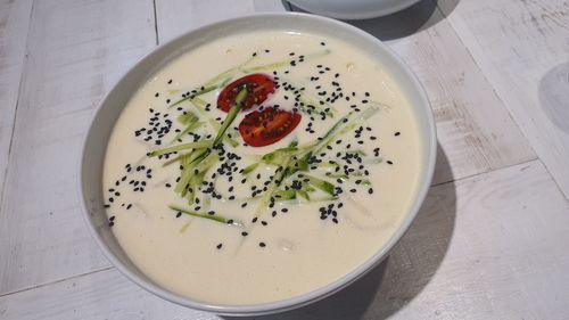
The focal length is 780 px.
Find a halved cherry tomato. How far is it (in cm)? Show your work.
Pixel: (267, 126)
Edges: (240, 133), (301, 117)
Size in pixels = √((301 - 240)² + (133 - 117)²) = 63 px
True size ≈ 3.6 cm
Depth = focal length · true size / size in pixels = 780 · 3.6 / 63 = 44.6 cm
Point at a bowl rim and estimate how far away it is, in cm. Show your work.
Pixel: (313, 293)
Edges: (108, 259), (429, 112)
Size in pixels = √((429 - 108)² + (259 - 112)²) = 353 px
True size ≈ 17.0 cm
Depth = focal length · true size / size in pixels = 780 · 17.0 / 353 = 37.6 cm
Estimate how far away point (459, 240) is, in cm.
45.8
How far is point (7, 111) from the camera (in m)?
0.581
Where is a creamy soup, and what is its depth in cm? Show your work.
Pixel: (261, 167)
Edges: (108, 215), (413, 117)
Size in pixels = √((413 - 108)² + (215 - 117)²) = 320 px
True size ≈ 18.0 cm
Depth = focal length · true size / size in pixels = 780 · 18.0 / 320 = 43.9 cm
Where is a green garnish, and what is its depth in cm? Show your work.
Pixel: (205, 215)
Edges: (168, 206), (241, 224)
Size in pixels = √((241 - 168)² + (224 - 206)²) = 75 px
True size ≈ 4.0 cm
Depth = focal length · true size / size in pixels = 780 · 4.0 / 75 = 41.6 cm
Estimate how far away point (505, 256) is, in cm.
44.9
